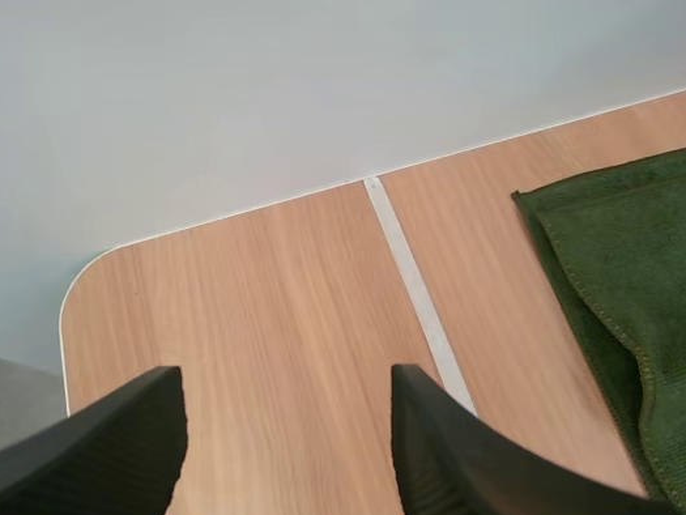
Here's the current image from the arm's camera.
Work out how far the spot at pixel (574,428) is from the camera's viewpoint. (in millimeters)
284 millimeters

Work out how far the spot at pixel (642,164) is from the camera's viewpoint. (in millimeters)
348 millimeters

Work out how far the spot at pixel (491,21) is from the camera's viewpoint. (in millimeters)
248 millimeters

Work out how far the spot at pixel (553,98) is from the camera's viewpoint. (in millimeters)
331 millimeters

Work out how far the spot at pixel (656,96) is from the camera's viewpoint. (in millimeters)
371 millimeters

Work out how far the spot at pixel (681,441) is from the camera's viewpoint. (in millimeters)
279 millimeters

